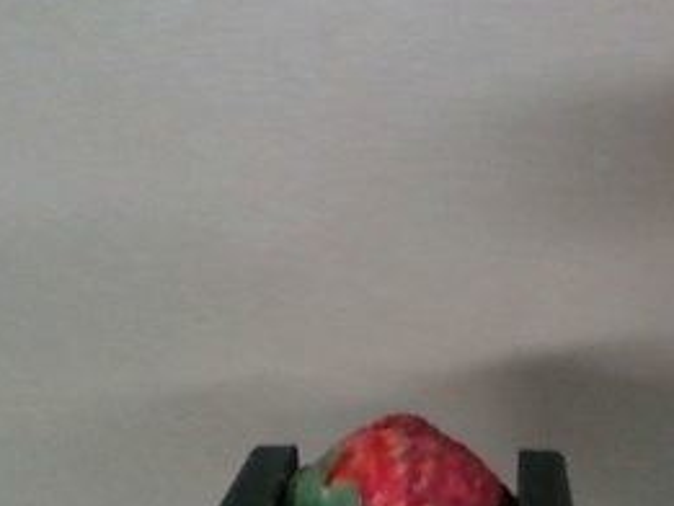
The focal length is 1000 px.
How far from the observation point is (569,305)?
20.2 cm

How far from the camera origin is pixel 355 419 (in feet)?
0.74

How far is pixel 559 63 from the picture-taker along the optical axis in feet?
0.62

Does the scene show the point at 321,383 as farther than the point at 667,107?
Yes

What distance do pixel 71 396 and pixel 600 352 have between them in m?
0.12

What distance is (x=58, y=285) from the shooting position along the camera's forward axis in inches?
9.39

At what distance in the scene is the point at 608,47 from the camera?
0.18m

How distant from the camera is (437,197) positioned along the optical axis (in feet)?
0.67

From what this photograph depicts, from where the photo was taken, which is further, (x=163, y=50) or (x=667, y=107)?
(x=163, y=50)

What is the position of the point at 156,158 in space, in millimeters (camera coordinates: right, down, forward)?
(-38, -21, 222)

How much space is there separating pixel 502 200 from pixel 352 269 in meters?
0.04

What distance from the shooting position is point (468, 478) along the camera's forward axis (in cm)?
14.5

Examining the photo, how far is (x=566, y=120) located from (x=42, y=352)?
13.3cm

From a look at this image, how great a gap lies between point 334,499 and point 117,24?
12.0 cm

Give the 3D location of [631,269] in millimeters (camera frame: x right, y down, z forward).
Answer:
(59, 3, 196)

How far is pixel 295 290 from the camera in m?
0.22

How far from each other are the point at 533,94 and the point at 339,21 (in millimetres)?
42

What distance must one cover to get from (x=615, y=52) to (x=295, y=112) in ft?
0.22

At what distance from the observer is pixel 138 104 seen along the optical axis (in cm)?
22.0

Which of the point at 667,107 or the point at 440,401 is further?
the point at 440,401

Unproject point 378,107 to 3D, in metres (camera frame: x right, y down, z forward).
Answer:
(0.009, -0.030, 0.203)
